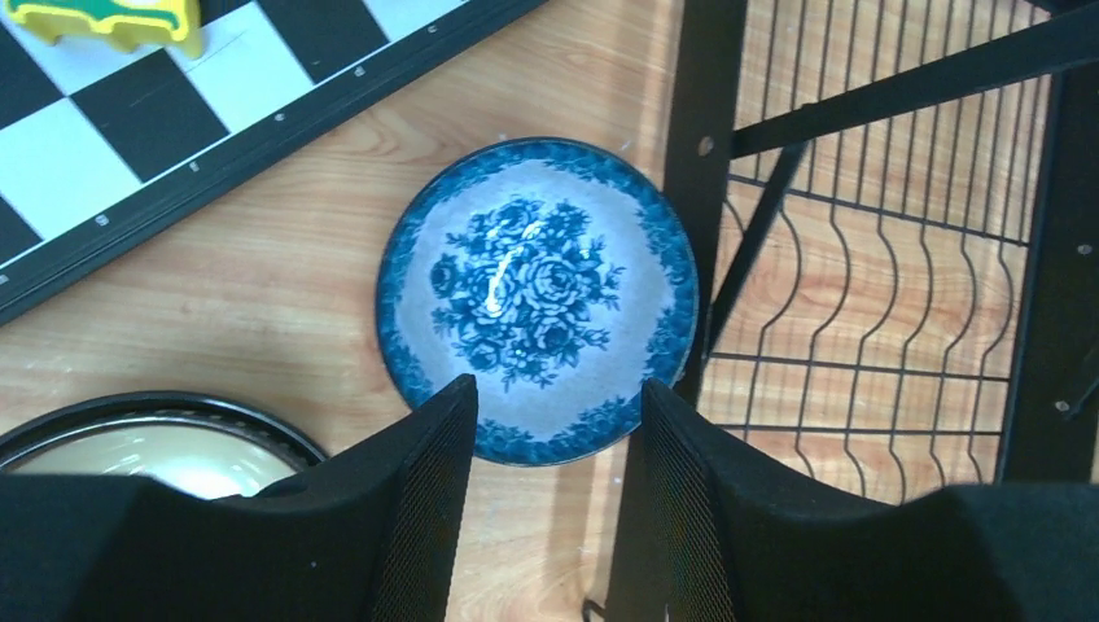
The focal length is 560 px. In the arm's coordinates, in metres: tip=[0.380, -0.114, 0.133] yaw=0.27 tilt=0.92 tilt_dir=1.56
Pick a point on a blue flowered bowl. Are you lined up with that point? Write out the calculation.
Blue flowered bowl: at (539, 279)
Where the gripper would land if lowered vertically: (481, 357)
Error right in the picture ≈ 0.025 m
Error up in the picture ≈ 0.035 m
Picture right, in the arm's axes = (cos(yaw), sin(yaw)) = (cos(0.27), sin(0.27)) = (0.964, 0.267)
Picture up, in the arm's axes = (-sin(yaw), cos(yaw)) = (-0.267, 0.964)
Move = error right · picture right + error up · picture up = 0.025 · (0.964, 0.267) + 0.035 · (-0.267, 0.964) = (0.015, 0.040) m
New position = tip + move = (0.380, -0.114) + (0.015, 0.040) = (0.395, -0.074) m
Distance to move = √(0.015² + 0.040²) = 0.043 m
Lined up (within 0.02 m)? 0.043 ≥ 0.02, so no
